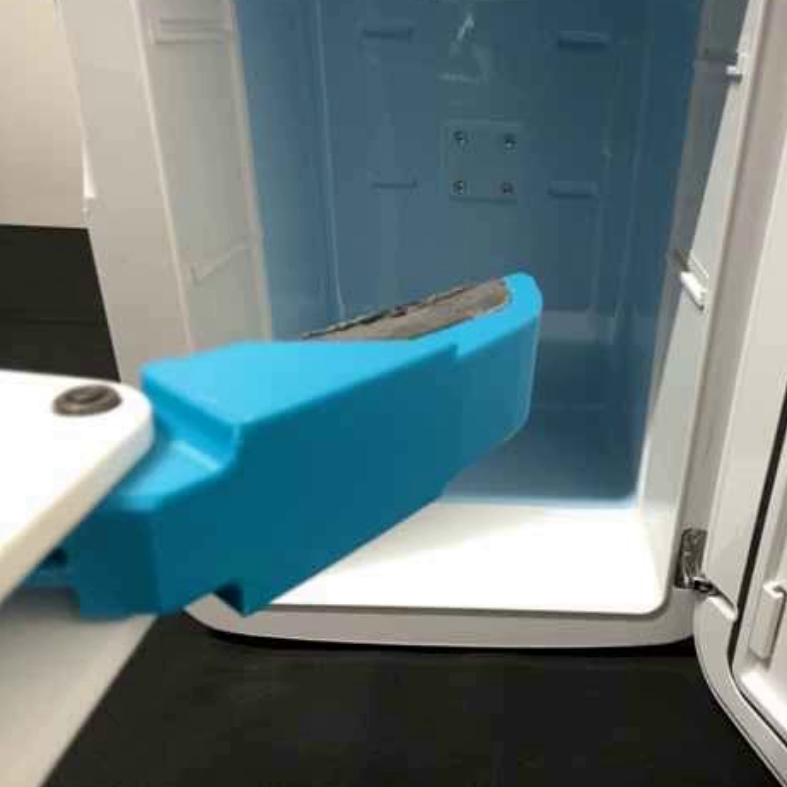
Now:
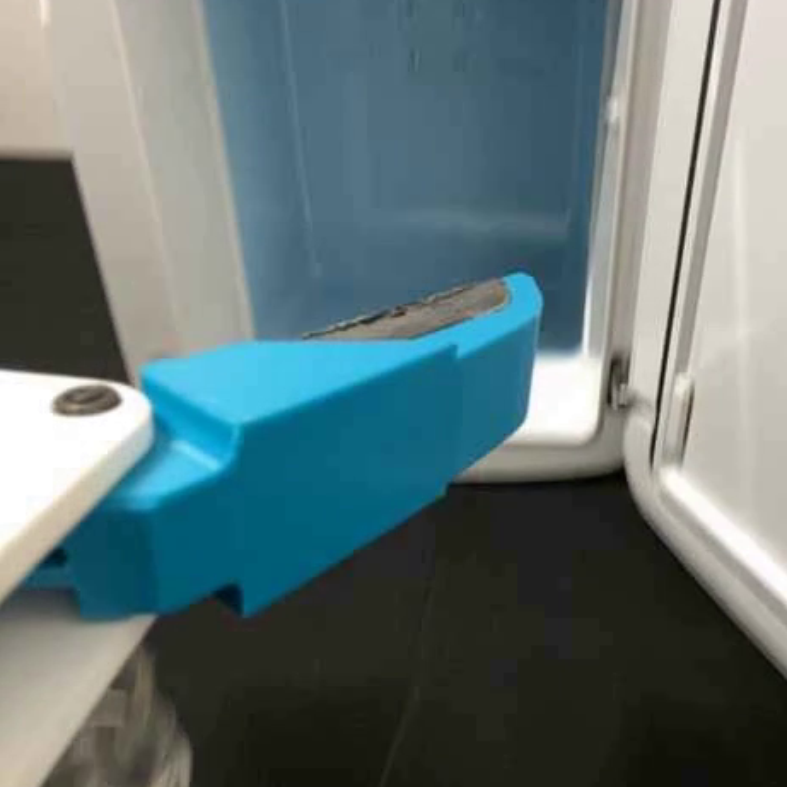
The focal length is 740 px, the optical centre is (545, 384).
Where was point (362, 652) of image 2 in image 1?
out of view
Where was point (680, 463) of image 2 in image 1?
[766, 668]
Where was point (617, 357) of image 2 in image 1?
[689, 529]
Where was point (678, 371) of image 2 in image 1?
[769, 575]
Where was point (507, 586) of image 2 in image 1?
out of view
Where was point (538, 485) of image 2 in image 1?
[596, 660]
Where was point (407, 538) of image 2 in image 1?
[455, 736]
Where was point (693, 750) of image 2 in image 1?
out of view
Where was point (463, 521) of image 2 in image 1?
[516, 712]
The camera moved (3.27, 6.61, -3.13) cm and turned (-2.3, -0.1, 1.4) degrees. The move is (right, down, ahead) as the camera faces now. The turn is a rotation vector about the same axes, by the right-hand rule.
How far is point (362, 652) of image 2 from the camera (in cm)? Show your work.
Match in image 1: out of view, so can't triangulate
Estimated depth ≈ 30.1 cm
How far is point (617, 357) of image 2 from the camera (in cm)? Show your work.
Match in image 1: (689, 529)
Lens distortion: small
With the camera's turn undone = (689, 529) rotated by (2.3, 0.1, -1.4) degrees = (692, 495)
Parallax in y = 495 − 357 = 138 px
Pixels from centre = 495 − 384 = 111 px
Depth = (focal length × move down − pixels from centre × move ahead) / parallax = (740 × 6.61 − 111 × (-3.13)) / 138 = (4891.4 − (-347.43)) / 138 = 5238.83 / 138 = 38.0 cm
